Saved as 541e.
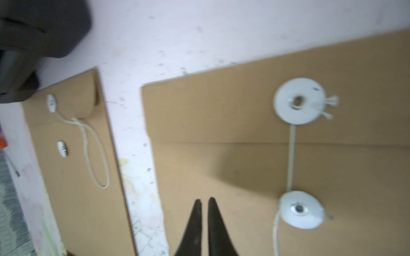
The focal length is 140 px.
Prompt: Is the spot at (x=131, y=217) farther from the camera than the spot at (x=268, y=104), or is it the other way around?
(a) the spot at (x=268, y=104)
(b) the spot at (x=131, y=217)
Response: b

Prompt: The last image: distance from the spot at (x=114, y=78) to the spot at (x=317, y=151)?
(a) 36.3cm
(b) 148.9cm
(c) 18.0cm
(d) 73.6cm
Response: c

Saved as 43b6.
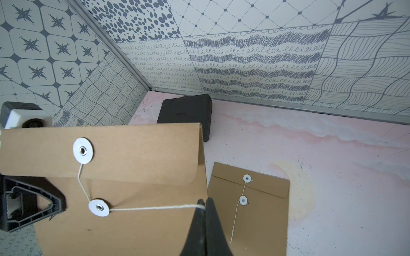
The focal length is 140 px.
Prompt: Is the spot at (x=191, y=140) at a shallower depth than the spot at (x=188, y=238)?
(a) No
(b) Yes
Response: a

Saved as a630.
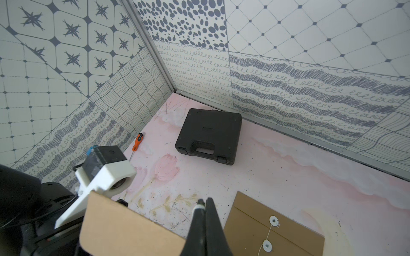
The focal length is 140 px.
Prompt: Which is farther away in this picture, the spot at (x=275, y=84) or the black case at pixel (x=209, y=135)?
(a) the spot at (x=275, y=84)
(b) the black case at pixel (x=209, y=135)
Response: b

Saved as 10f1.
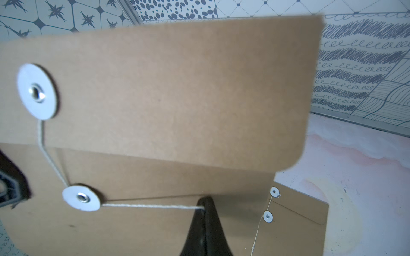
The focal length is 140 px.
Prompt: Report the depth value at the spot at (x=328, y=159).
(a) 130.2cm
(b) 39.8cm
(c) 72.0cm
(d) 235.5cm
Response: b

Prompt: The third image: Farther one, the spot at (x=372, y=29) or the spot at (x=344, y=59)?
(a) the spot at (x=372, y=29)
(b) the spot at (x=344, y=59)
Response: b

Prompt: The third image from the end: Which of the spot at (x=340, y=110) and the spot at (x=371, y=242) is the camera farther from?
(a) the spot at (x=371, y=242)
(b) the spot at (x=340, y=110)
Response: b

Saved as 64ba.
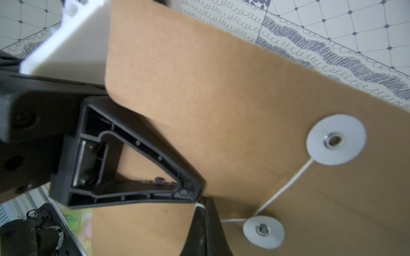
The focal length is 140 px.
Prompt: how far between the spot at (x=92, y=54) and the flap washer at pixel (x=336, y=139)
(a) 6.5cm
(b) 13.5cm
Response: b

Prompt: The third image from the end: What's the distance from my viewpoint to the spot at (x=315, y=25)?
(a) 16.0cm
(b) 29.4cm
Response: b

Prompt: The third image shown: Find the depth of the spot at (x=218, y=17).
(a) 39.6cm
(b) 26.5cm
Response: a

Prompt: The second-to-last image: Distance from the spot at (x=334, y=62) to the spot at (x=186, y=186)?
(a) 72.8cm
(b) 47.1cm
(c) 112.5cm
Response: b

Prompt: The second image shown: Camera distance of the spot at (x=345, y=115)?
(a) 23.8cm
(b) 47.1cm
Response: b

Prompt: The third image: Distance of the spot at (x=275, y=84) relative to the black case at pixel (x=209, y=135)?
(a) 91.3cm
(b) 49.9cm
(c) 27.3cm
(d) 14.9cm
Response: c

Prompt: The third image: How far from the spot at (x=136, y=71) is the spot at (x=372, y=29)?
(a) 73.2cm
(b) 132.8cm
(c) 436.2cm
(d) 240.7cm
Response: a

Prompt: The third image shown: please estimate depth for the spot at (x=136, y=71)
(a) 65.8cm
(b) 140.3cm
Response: a

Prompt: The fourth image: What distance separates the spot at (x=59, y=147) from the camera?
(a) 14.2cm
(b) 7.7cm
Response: b

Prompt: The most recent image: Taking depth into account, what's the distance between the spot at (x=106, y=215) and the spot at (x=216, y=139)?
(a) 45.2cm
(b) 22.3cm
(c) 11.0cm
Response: c

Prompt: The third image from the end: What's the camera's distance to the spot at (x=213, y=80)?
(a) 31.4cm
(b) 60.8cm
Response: b

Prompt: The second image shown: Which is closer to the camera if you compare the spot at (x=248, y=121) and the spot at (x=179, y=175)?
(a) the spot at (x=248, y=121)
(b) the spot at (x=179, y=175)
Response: b

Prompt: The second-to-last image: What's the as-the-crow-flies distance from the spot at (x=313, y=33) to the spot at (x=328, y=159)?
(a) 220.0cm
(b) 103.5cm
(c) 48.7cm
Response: c

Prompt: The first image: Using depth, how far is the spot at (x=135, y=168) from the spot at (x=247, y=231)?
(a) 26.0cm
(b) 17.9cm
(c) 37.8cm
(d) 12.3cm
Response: d

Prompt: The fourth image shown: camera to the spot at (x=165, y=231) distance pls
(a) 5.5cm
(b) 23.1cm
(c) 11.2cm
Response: c

